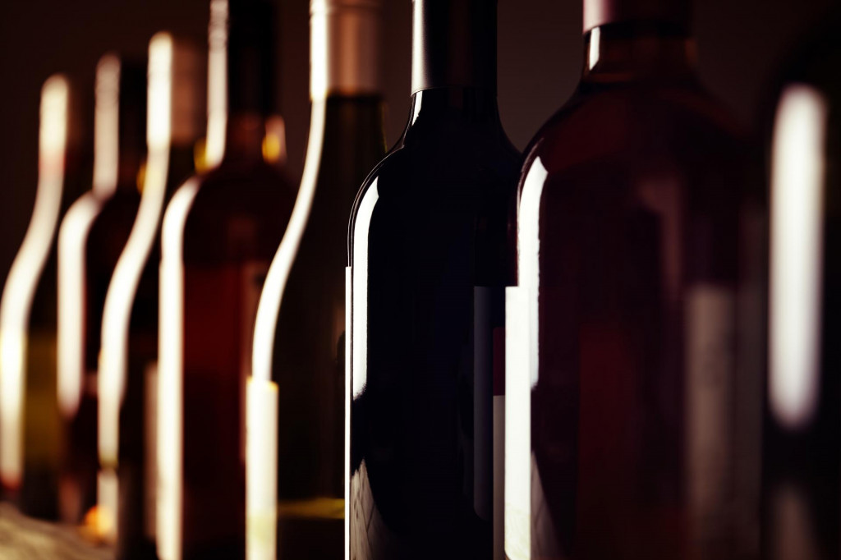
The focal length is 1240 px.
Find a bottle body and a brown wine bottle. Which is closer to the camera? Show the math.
Bottle body: at (429, 333), depth ≈ 49.8 cm
Brown wine bottle: at (94, 269), depth ≈ 78.1 cm
Depths: 49.8 < 78.1
Closer: bottle body
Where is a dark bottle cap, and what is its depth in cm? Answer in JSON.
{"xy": [133, 108], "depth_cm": 78.5}
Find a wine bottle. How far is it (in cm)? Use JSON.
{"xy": [140, 302], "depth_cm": 71.2}
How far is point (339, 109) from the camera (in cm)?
58.3
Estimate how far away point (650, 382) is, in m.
0.453
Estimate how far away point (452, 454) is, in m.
0.497
